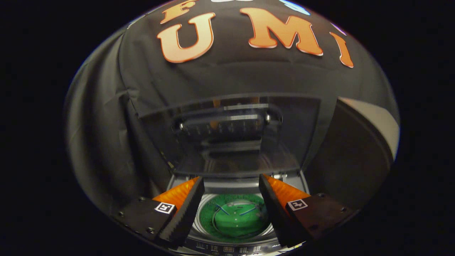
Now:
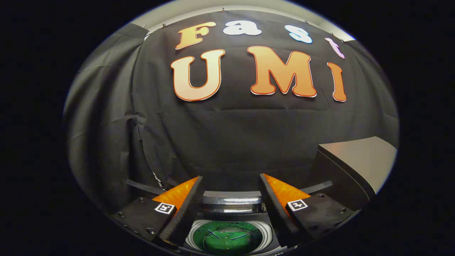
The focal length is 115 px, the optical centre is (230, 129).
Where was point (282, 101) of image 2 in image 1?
[286, 55]
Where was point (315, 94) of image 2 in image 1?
[321, 53]
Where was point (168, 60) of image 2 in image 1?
[154, 34]
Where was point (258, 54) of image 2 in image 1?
[252, 14]
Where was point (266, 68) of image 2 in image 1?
[263, 24]
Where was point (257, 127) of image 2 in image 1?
[260, 82]
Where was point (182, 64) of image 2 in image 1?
[169, 32]
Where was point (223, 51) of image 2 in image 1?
[213, 14]
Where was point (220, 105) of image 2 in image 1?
[216, 60]
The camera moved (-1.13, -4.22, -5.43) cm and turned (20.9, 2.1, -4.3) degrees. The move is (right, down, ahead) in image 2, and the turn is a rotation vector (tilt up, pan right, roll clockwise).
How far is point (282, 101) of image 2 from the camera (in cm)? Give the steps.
Same point in image 1: (286, 55)
Lens distortion: too large to triangulate
Estimated depth: about 52.0 cm
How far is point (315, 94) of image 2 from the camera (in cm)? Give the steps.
Same point in image 1: (321, 53)
Lens distortion: too large to triangulate
Estimated depth: about 47.8 cm
